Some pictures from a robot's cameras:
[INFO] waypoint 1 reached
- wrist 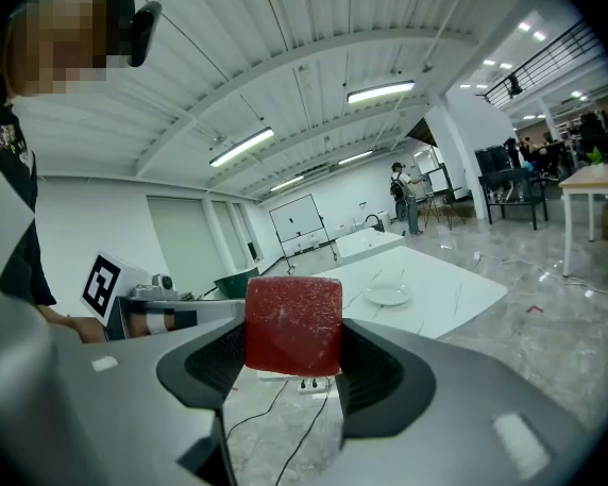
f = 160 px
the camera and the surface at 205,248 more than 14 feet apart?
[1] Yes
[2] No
2
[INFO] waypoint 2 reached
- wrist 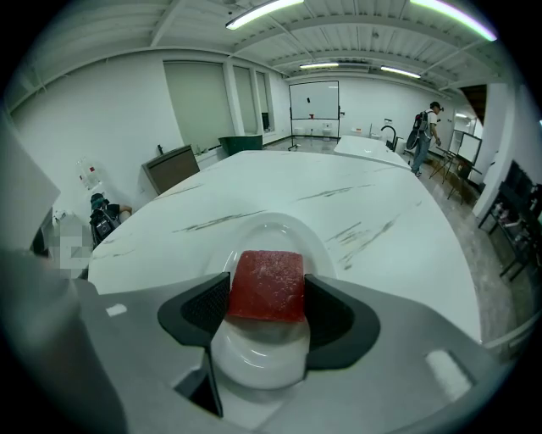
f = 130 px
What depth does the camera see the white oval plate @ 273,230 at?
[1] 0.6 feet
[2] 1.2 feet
1
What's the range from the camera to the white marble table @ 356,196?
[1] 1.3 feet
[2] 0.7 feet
2
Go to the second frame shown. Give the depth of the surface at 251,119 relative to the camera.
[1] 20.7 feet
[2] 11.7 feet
2
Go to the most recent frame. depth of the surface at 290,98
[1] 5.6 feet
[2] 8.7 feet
2
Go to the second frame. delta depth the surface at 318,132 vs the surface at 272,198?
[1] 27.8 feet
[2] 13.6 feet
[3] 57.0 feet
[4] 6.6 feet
2
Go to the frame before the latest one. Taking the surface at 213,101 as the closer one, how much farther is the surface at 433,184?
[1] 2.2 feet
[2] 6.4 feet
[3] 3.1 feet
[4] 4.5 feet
4
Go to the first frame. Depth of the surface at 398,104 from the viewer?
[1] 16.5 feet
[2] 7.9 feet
2
